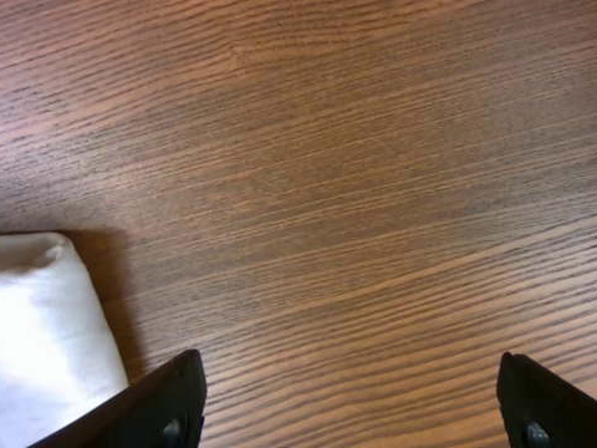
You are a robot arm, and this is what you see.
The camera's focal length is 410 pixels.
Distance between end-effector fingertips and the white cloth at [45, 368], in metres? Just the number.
0.179
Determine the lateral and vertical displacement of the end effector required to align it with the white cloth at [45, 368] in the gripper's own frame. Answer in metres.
0.149 left / 0.070 down
